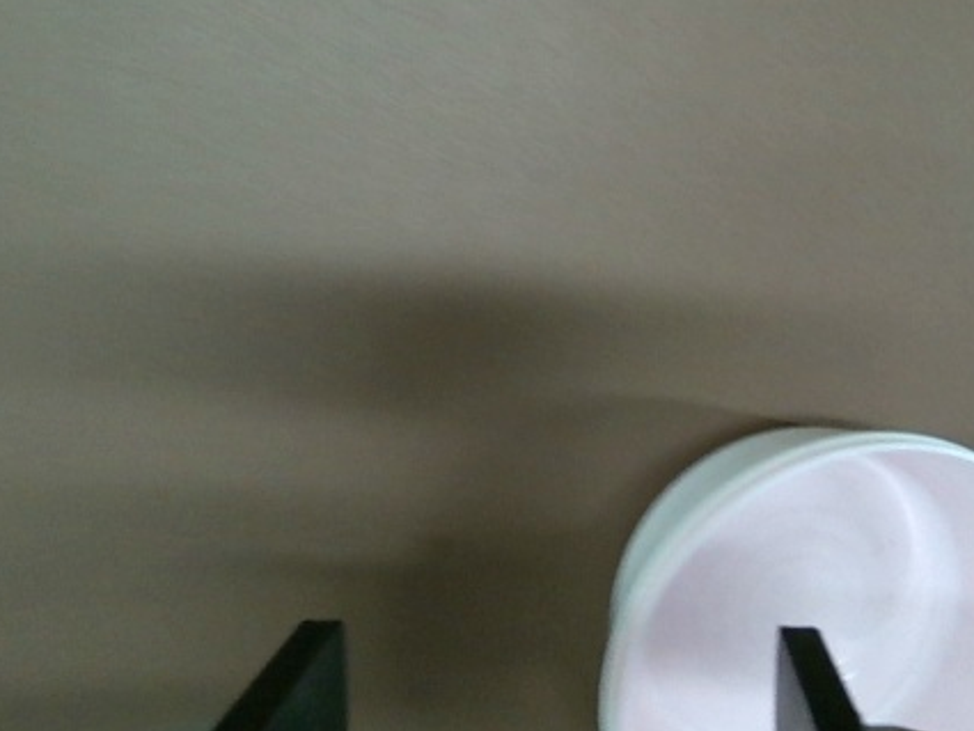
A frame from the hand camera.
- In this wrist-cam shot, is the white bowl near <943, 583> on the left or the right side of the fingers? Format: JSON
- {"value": "right"}
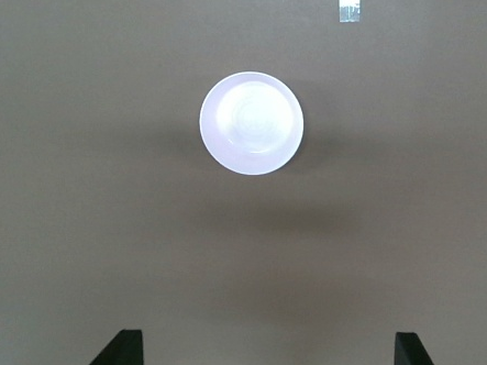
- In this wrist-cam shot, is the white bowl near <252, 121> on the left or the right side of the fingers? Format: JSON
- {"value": "left"}
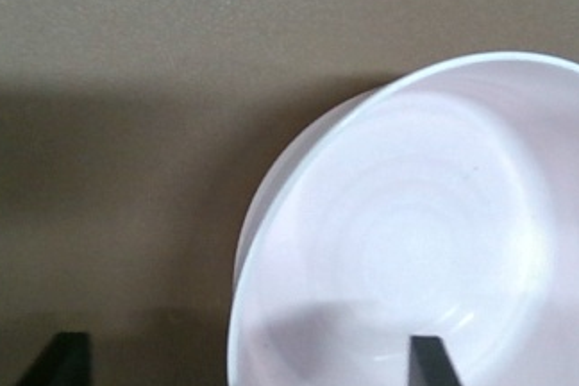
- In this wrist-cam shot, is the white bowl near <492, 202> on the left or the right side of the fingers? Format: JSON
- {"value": "right"}
